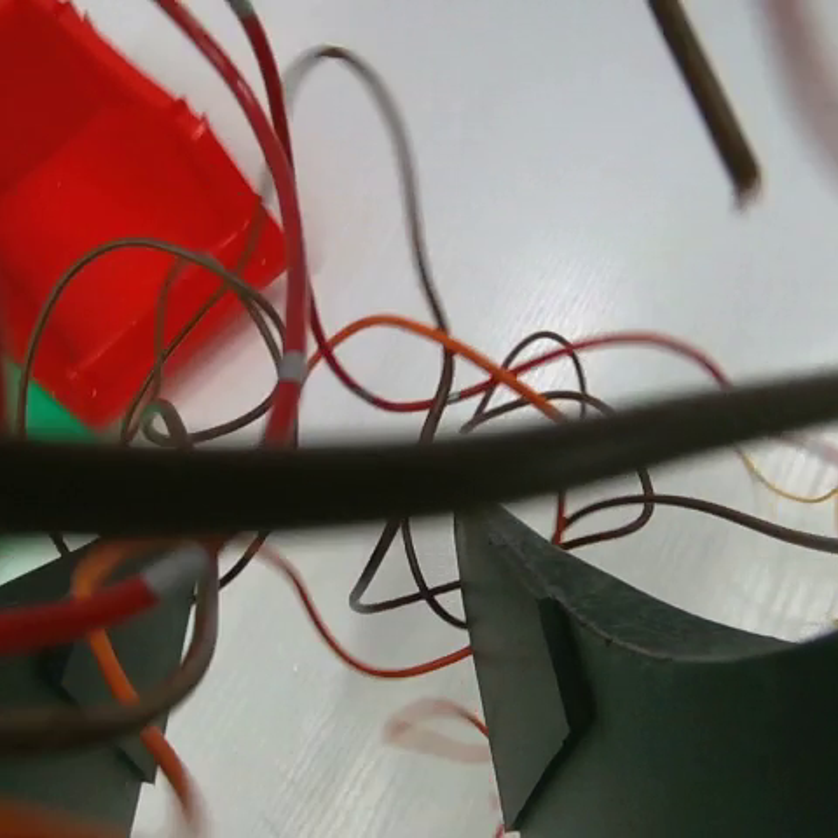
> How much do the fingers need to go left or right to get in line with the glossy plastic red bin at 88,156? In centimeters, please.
The lateral shift required before the jaws line up with the glossy plastic red bin at 88,156 is 13.9 cm to the left.
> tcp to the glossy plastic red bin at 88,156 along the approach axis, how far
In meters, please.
In the pointing direction, the distance still to close between the jaws and the glossy plastic red bin at 88,156 is 0.269 m.
